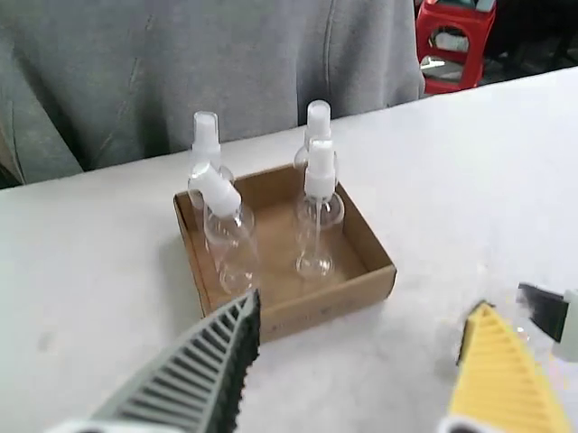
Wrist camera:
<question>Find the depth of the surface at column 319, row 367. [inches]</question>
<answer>I'd estimate 12.5 in.</answer>
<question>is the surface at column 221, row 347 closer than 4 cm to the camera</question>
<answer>Nope.</answer>
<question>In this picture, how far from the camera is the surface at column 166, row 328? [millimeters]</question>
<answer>343 mm or so.</answer>
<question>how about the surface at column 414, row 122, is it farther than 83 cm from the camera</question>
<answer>Nope.</answer>
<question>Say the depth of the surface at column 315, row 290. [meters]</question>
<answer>The surface at column 315, row 290 sits about 0.357 m away.</answer>
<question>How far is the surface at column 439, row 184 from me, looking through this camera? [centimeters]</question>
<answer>Roughly 43.1 cm.</answer>
